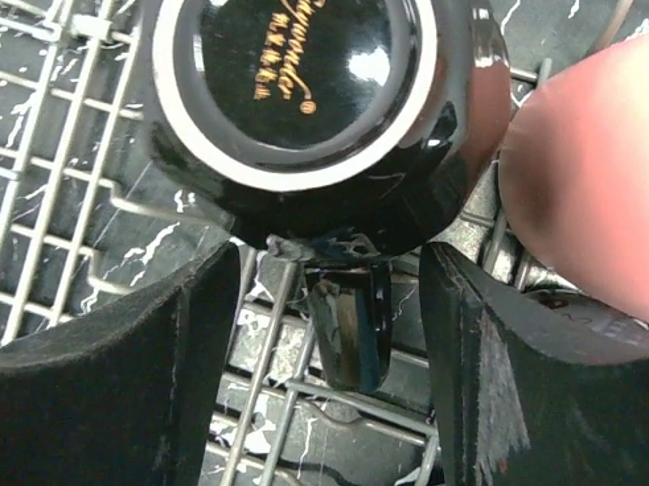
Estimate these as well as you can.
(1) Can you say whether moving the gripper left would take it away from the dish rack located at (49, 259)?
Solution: No.
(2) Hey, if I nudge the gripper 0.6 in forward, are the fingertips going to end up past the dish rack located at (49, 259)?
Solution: No.
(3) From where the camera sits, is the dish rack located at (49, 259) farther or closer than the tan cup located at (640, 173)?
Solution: Farther.
